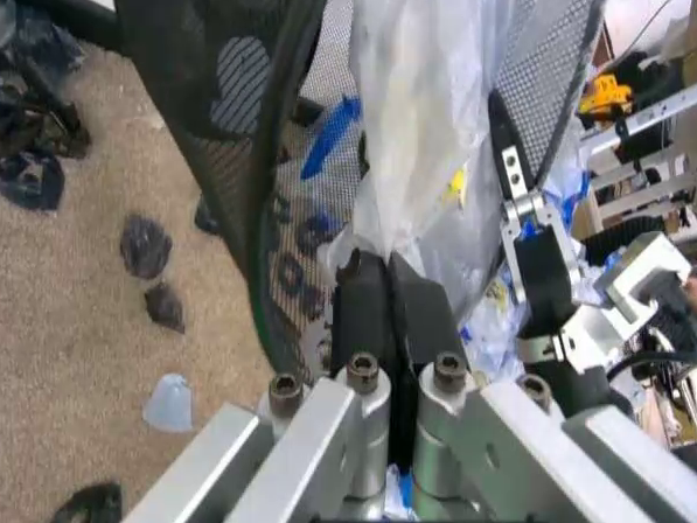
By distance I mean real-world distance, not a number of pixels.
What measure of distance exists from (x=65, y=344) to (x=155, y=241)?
0.440ft

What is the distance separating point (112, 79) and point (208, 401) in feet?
1.08

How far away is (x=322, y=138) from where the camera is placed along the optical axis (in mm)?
580

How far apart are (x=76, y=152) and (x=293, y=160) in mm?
314

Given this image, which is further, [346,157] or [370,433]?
[346,157]

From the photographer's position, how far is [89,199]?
17.13 inches

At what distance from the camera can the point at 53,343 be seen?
38.2cm

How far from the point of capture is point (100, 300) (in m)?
0.42

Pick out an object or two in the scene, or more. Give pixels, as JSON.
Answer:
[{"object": "mesh wall", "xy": [211, 105]}]

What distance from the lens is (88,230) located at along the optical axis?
0.43 meters

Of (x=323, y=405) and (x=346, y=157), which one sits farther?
(x=346, y=157)

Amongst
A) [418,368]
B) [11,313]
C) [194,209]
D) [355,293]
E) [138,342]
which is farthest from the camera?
[194,209]

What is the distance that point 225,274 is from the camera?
545 mm

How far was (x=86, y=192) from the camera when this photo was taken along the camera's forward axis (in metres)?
0.44

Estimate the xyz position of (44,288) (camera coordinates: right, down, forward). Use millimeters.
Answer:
(-314, 21, 388)

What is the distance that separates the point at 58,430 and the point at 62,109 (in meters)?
0.26

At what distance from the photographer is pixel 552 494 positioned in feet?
0.20

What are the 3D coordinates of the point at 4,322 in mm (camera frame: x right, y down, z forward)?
(-329, 44, 359)
